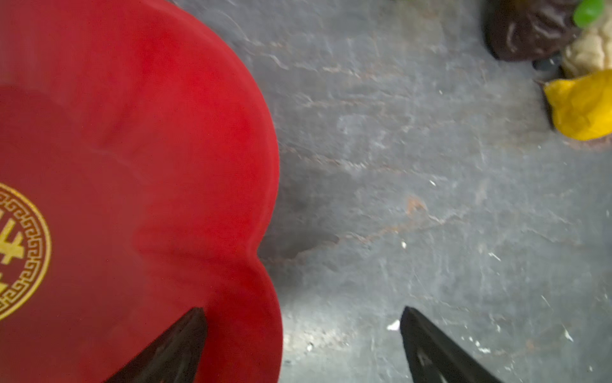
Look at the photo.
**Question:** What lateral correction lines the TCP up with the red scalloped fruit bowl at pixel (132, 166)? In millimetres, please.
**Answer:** Maybe 83 mm left.

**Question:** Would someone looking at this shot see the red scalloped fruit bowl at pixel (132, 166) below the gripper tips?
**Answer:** No.

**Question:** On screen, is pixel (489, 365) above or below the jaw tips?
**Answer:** Pixel (489, 365) appears below the jaw tips in the photo.

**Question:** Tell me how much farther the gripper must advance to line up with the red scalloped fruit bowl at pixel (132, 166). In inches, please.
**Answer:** Looks like 1.5 in.

